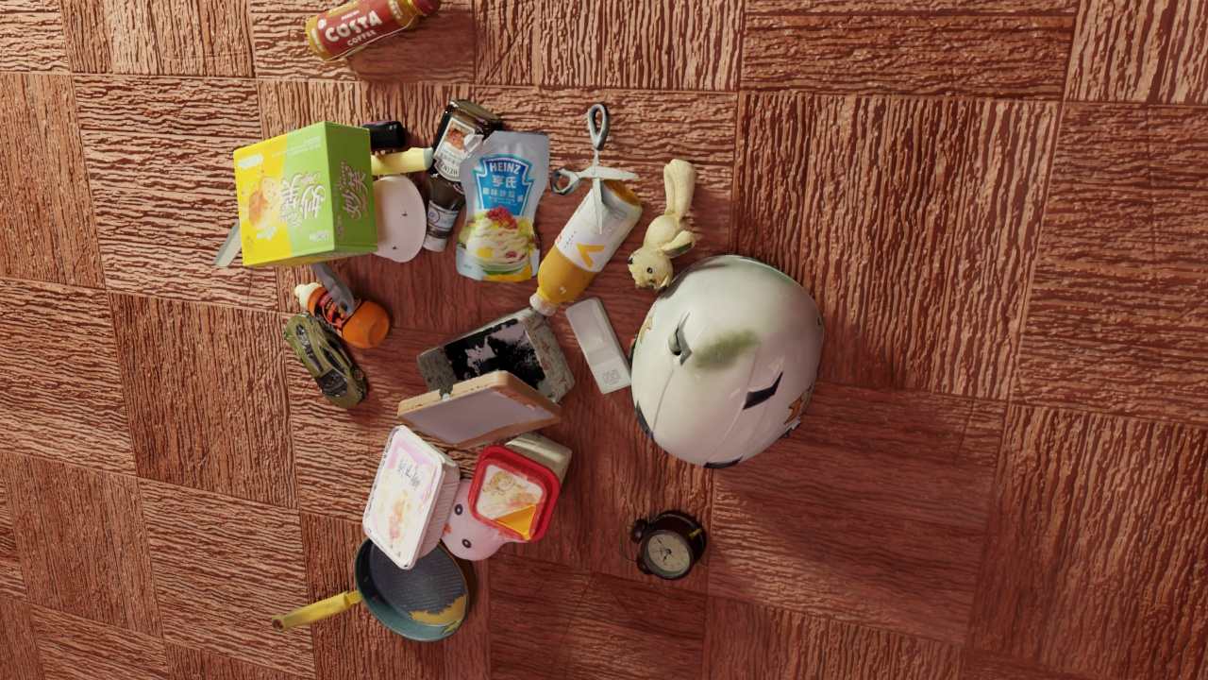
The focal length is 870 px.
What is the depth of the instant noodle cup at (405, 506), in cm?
123.9
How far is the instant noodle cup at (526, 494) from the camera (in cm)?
116.4
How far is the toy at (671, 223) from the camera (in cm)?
101.3
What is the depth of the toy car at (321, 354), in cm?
126.8
